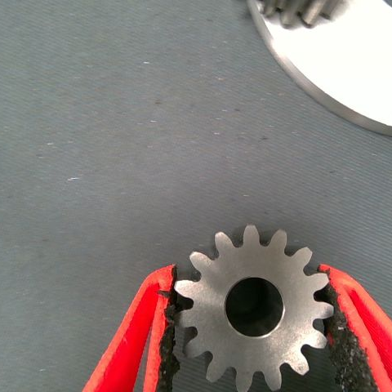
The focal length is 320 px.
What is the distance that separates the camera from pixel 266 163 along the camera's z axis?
11.3 cm

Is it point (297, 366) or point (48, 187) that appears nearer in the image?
point (297, 366)

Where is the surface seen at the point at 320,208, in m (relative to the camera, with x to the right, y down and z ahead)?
(0.045, 0.005, 0.111)

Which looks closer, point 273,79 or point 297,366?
point 297,366

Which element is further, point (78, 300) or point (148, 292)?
point (78, 300)

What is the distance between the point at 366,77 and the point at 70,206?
0.372 ft

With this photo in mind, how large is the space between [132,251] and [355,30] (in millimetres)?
112

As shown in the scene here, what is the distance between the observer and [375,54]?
11.2cm

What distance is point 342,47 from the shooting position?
0.112m

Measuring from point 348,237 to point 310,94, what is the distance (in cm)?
5.4

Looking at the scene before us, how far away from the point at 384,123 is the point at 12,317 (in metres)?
0.142

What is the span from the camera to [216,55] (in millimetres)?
117

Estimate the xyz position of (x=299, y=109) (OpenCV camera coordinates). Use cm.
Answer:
(3.8, -3.2, 11.5)

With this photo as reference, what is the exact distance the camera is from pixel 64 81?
4.50 inches

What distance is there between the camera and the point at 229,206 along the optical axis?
111 mm

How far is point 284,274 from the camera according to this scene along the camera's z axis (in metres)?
0.081

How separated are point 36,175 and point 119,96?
3.9cm

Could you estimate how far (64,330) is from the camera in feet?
0.344

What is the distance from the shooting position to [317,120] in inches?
4.53

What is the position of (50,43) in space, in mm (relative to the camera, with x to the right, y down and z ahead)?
(-51, -54, 116)

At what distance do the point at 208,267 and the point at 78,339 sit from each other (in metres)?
0.053
